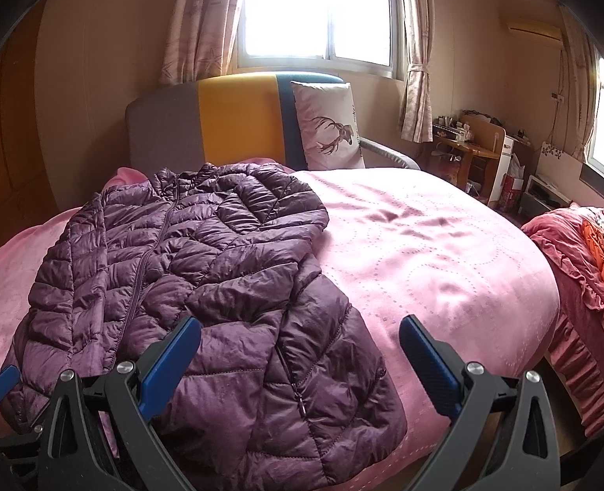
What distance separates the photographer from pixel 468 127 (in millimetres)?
1452

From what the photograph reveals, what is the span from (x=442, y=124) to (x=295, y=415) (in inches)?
82.50

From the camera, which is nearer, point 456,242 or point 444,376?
point 444,376

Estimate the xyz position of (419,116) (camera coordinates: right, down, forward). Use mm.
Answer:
(773, -848, 1279)

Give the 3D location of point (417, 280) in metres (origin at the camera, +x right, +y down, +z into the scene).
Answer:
(0.157, 0.047, 0.300)

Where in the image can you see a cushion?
[328,125]

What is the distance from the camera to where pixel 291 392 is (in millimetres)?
159

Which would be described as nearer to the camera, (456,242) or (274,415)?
(274,415)

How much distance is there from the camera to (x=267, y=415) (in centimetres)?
14.2

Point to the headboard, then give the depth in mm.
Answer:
[228, 117], 928 mm

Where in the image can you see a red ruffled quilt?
(573, 262)

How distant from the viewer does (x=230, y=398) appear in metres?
0.130

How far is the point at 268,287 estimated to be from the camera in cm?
21.8

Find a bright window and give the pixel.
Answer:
(318, 23)

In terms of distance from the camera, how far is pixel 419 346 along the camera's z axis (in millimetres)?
87

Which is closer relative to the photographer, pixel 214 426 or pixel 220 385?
pixel 214 426

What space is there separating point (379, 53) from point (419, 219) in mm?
1544

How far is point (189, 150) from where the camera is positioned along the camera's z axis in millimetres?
922

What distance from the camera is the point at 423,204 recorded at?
1.633 ft

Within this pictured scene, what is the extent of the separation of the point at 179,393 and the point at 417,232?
425 millimetres

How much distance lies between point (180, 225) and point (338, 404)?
340mm
